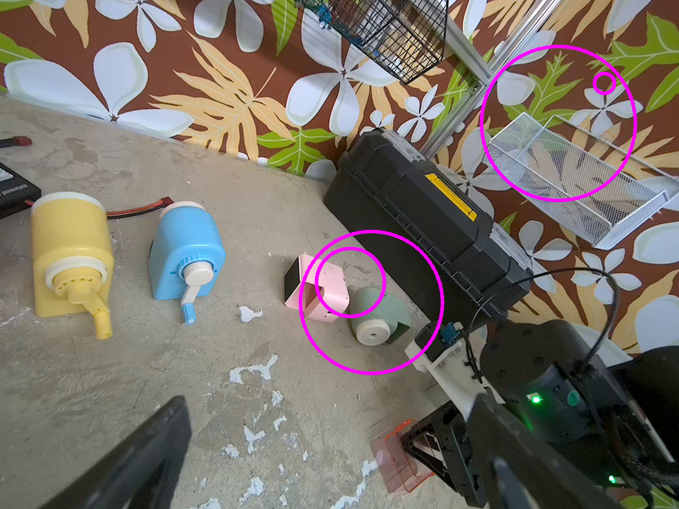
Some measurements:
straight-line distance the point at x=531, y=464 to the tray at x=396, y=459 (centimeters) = 32.8
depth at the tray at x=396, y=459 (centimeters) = 34.3
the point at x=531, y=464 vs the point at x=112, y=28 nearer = point at x=531, y=464
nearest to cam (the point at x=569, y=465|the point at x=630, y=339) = point at x=569, y=465
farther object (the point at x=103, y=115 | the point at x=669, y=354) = point at x=103, y=115
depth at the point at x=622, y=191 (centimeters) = 55.1
